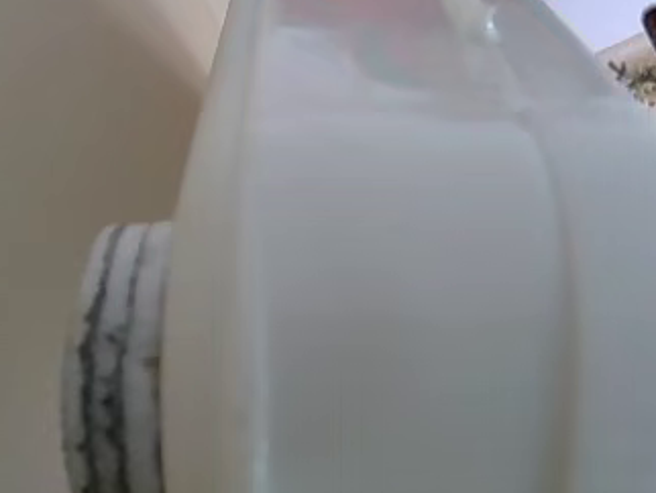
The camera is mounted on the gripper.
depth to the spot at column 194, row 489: 2 inches
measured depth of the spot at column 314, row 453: 2 inches
